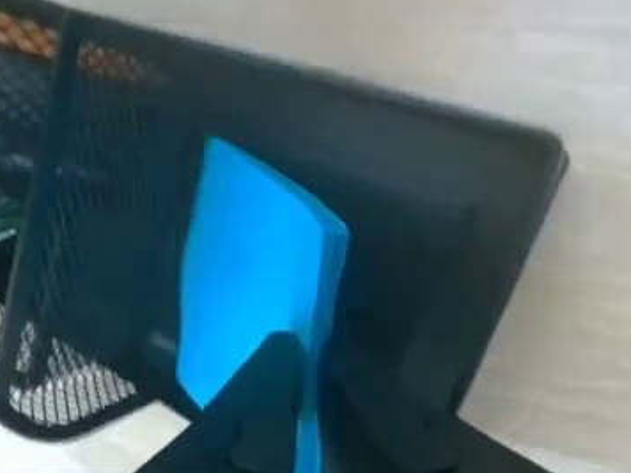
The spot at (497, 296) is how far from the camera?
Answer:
Roughly 0.140 m.
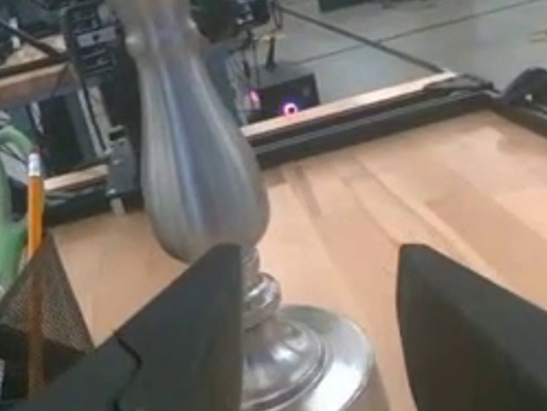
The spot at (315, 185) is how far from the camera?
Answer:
Roughly 0.703 m.
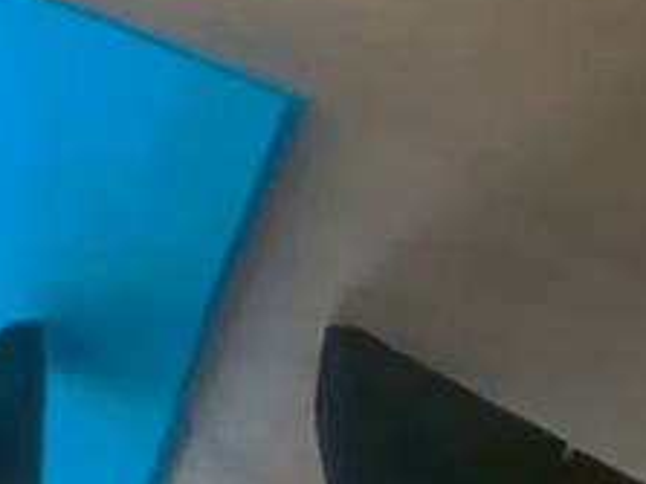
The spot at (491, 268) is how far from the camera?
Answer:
Roughly 0.097 m.
